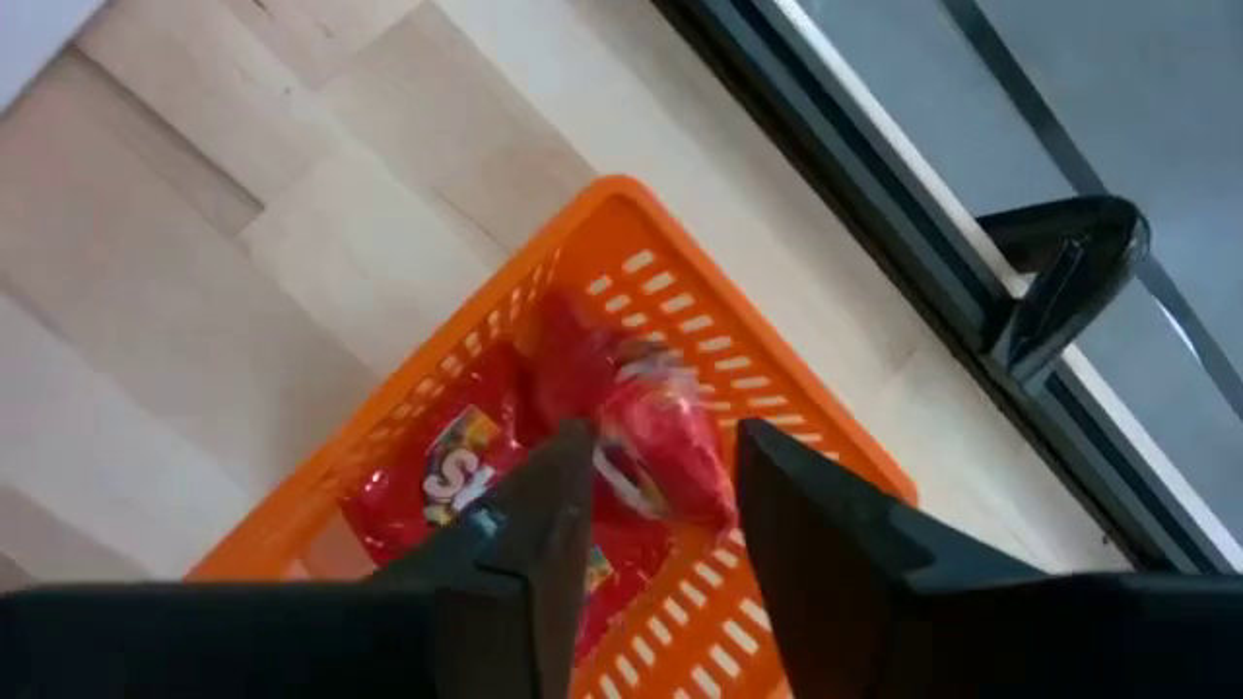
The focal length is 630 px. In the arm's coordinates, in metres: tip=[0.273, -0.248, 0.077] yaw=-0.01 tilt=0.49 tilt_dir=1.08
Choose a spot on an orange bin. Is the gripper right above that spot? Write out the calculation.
Orange bin: at (729, 618)
Spot straight below the gripper: (618, 436)
Error right in the image ≈ 0.033 m
Error up in the image ≈ -0.049 m
Image right, in the arm's axes = (cos(yaw), sin(yaw)) = (cos(-0.01), sin(-0.01)) = (1.000, -0.010)
Image up, in the arm's axes = (-sin(yaw), cos(yaw)) = (0.010, 1.000)
Move = error right × image right + error up × image up = 0.033 × (1.000, -0.010) + (-0.049) × (0.010, 1.000) = (0.033, -0.049) m
Target = tip + move = (0.273, -0.248) + (0.033, -0.049) = (0.306, -0.297) m
Distance to move = √(0.033² + (-0.049)²) = 0.059 m
Lined up (within 0.02 m)? 0.059 ≥ 0.02, so no
